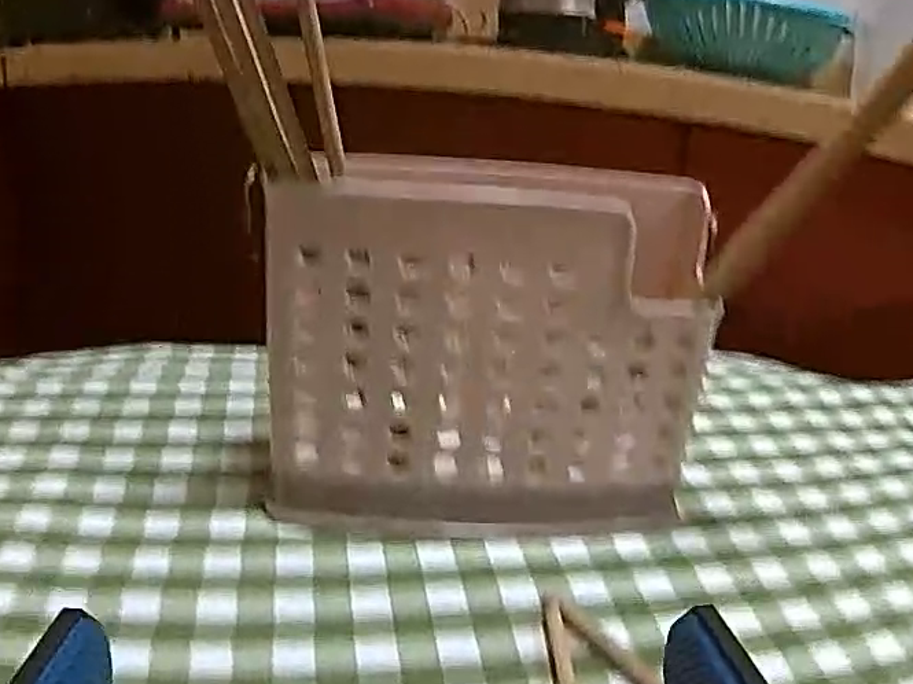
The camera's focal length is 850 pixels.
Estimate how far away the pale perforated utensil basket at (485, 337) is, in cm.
34.3
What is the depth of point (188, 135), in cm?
80.5
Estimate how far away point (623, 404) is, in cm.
33.8
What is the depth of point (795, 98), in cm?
62.5
